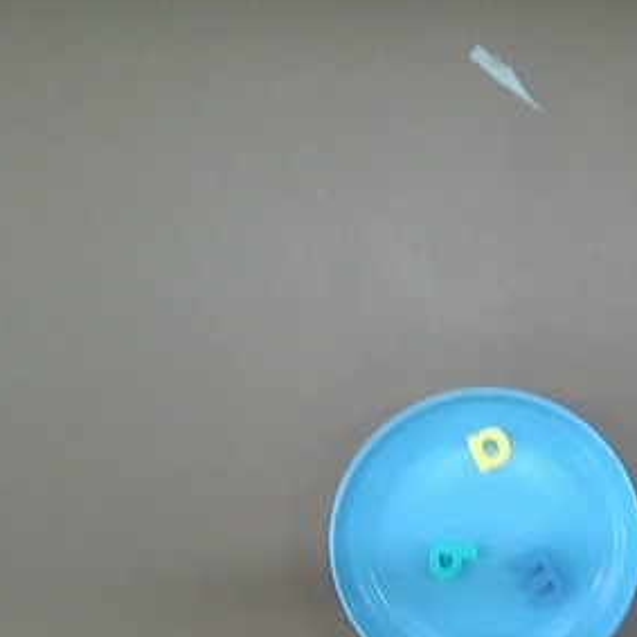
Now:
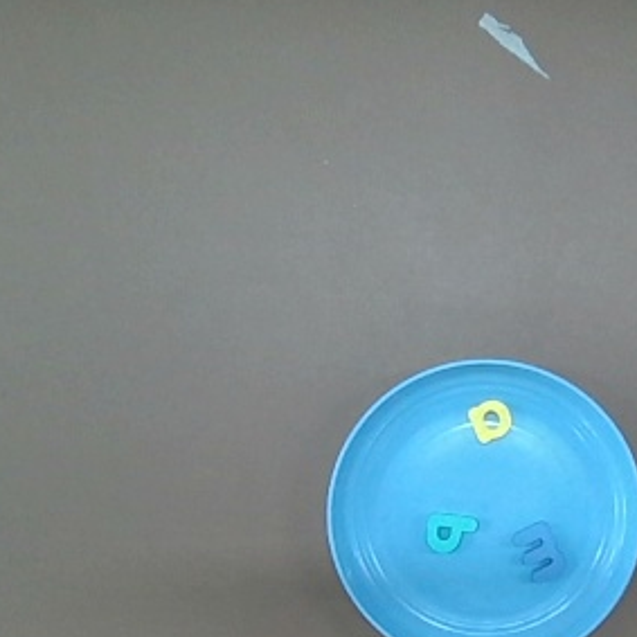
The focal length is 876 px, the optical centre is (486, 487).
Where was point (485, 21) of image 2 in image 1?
[476, 53]
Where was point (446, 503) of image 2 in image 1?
[448, 530]
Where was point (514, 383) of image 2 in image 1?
[513, 412]
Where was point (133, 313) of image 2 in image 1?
[133, 349]
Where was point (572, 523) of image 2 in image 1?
[573, 548]
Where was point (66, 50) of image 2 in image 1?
[61, 90]
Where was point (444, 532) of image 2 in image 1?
[446, 559]
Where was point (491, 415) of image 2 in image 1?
[490, 443]
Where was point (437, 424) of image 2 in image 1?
[437, 452]
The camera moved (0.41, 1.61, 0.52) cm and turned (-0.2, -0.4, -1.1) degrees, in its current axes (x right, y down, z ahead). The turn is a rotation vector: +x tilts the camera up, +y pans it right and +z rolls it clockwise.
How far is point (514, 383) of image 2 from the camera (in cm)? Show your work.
Same point in image 1: (513, 412)
Lens distortion: small
Corrected for the turn = (513, 412) rotated by (0.2, 0.4, 1.1) degrees = (521, 409)
Disparity in y = 409 - 383 = 26 px
Pixels from centre = 409 - 487 = -78 px
Depth = (focal length × move down - pixels from centre × move ahead) / disparity = (876 × 1.61 - (-78) × 0.52) / 26 = (1410.36 - (-40.56)) / 26 = 1450.92 / 26 = 55.8 cm
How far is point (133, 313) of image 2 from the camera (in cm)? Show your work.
Same point in image 1: (133, 349)
Lens distortion: small
Corrected for the turn = (133, 349) rotated by (0.2, 0.4, 1.1) degrees = (143, 340)
Disparity in y = 340 - 313 = 27 px
Pixels from centre = 340 - 487 = -147 px
Depth = (focal length × move down - pixels from centre × move ahead) / disparity = (876 × 1.61 - (-147) × 0.52) / 27 = (1410.36 - (-76.44)) / 27 = 1486.8 / 27 = 55.1 cm
